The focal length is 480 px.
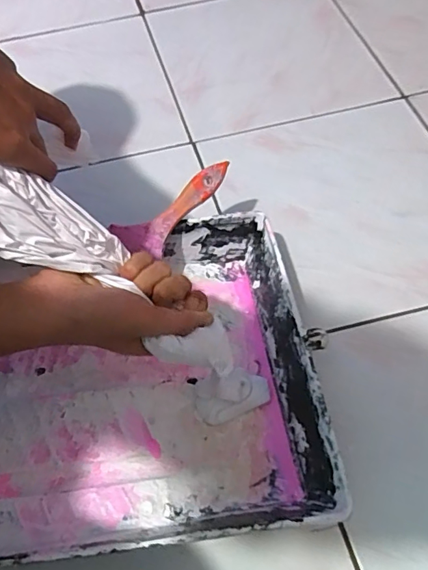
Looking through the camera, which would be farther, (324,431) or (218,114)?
(218,114)

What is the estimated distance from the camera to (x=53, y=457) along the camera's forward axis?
16.20 inches

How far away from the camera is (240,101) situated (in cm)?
69.1

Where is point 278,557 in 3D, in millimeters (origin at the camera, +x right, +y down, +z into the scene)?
(52, 233, 422)

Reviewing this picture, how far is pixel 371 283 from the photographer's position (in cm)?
55.9

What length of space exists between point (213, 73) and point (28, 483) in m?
0.601

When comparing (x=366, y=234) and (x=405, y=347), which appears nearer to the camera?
(x=405, y=347)

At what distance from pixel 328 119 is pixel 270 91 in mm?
94

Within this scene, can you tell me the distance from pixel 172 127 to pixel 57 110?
335 millimetres

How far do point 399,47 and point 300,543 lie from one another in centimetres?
68.9

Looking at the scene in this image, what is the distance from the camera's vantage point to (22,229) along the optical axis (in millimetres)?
314

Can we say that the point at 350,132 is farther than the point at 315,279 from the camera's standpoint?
Yes

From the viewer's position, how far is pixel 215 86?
2.314 ft

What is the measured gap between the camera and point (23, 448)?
0.412 m

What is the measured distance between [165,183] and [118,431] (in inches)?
12.66

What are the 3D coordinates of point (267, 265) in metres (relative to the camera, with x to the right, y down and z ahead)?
(0.051, -0.019, 0.501)

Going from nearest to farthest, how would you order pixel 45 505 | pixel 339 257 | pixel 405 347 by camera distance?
pixel 45 505, pixel 405 347, pixel 339 257

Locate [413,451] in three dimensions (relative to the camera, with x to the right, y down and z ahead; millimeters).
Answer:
(180, 154, 476)

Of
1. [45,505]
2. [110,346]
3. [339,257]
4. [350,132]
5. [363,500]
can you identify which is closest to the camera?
[110,346]

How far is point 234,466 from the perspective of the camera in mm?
448

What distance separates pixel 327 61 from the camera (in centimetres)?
74.0

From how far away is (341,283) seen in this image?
0.559m

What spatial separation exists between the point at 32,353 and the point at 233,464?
216mm
